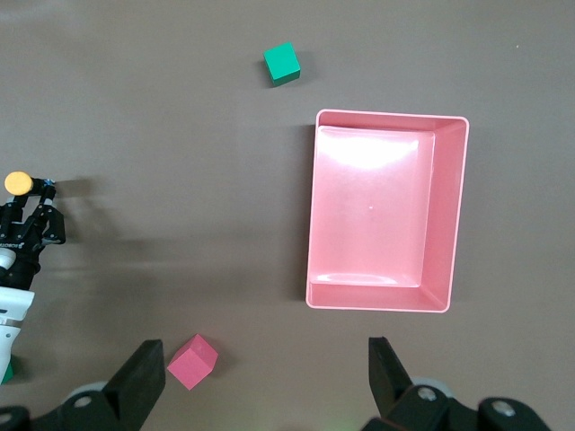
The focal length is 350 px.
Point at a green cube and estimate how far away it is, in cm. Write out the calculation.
Pixel: (280, 58)
Opposite edges: (268, 68), (297, 59)
Size in the image = sqrt((297 - 268)**2 + (68 - 59)**2) = 30 px
Real size ~ 4.9 cm
Depth = focal length * real size / size in the image = 350 * 4.9 / 30 = 57.2 cm
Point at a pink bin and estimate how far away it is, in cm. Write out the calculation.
Pixel: (388, 170)
Opposite edges: (312, 208), (458, 216)
Size in the image = sqrt((458 - 312)**2 + (216 - 208)**2) = 146 px
Real size ~ 25.0 cm
Depth = focal length * real size / size in the image = 350 * 25.0 / 146 = 59.9 cm
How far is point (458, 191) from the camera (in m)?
0.561
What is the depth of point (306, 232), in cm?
66.1
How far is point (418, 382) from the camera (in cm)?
70.2
